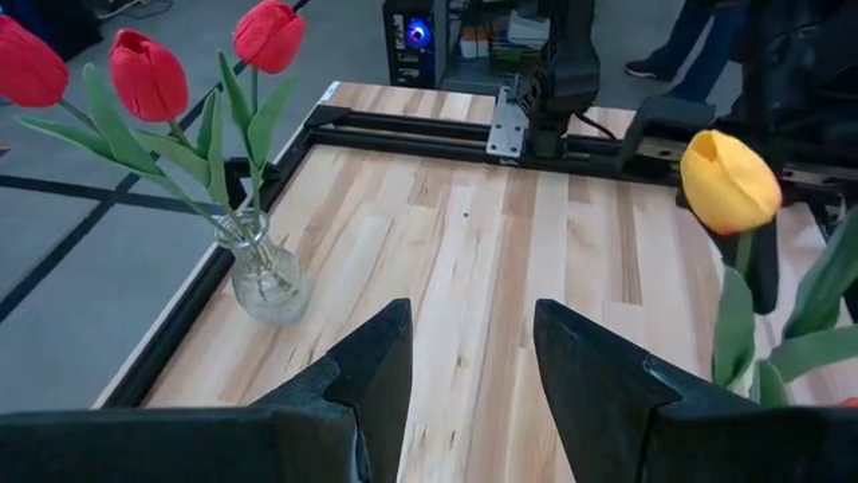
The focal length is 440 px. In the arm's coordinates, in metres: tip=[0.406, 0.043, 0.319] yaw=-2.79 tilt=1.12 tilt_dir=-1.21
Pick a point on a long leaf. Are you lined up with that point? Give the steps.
Long leaf: at (260, 128)
Spot straight below the gripper: below the image
Gap right in the image ≈ -0.140 m
Gap up in the image ≈ 0.223 m
Image right, in the arm's axes = (cos(yaw), sin(yaw)) = (cos(-2.79), sin(-2.79)) = (-0.939, -0.344)
Image up, in the arm's axes = (-sin(yaw), cos(yaw)) = (0.344, -0.939)
Move = gap right · image right + gap up · image up = -0.140 · (-0.939, -0.344) + 0.223 · (0.344, -0.939) = (0.208, -0.161) m
Goal = tip + move = (0.406, 0.043) + (0.208, -0.161) = (0.614, -0.118) m
Distance to move = √(0.208² + (-0.161)²) = 0.263 m
Lined up (within 0.02 m)? 0.263 ≥ 0.02, so no
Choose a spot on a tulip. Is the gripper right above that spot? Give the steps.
Tulip: at (148, 74)
Spot straight below the gripper: below the image
Gap right in the image ≈ -0.152 m
Gap up in the image ≈ 0.146 m
Image right, in the arm's axes = (cos(yaw), sin(yaw)) = (cos(-2.79), sin(-2.79)) = (-0.939, -0.344)
Image up, in the arm's axes = (-sin(yaw), cos(yaw)) = (0.344, -0.939)
Move = gap right · image right + gap up · image up = -0.152 · (-0.939, -0.344) + 0.146 · (0.344, -0.939) = (0.193, -0.085) m
Goal = tip + move = (0.406, 0.043) + (0.193, -0.085) = (0.599, -0.042) m
Distance to move = √(0.193² + (-0.085)²) = 0.211 m
Lined up (within 0.02 m)? 0.211 ≥ 0.02, so no
